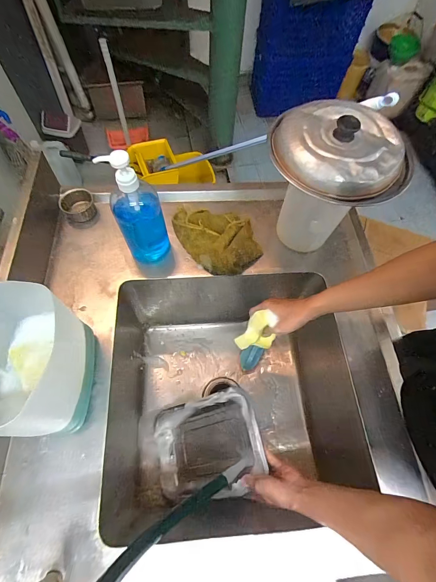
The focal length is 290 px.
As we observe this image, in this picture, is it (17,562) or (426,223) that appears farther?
(426,223)

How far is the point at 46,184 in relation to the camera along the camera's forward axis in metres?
0.66

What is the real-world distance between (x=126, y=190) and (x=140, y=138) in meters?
1.96

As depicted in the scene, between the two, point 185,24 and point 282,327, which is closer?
point 282,327

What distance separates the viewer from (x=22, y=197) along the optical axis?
50.62 inches

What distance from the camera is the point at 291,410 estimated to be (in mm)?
817

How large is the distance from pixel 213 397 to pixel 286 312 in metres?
0.28

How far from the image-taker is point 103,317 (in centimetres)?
60.0

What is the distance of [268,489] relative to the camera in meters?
0.53

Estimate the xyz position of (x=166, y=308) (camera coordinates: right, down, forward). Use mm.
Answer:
(-141, 48, 795)

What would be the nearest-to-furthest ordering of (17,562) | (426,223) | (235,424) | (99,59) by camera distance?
(17,562) < (235,424) < (99,59) < (426,223)

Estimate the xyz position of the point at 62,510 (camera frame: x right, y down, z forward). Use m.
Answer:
(-0.244, 0.345, 0.458)

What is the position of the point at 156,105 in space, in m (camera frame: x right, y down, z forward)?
(-0.407, -1.223, 1.925)

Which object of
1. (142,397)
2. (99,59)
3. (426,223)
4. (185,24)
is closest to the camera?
(142,397)

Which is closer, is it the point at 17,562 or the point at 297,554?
the point at 17,562

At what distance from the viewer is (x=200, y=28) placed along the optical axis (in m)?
1.30

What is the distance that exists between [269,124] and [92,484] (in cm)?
234.0

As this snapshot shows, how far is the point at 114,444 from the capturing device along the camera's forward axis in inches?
28.38

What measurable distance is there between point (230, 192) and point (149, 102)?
1575 mm

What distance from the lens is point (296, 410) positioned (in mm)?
816

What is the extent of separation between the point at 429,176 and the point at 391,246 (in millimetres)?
634

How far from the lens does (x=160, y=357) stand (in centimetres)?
85.7

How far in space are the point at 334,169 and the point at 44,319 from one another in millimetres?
533
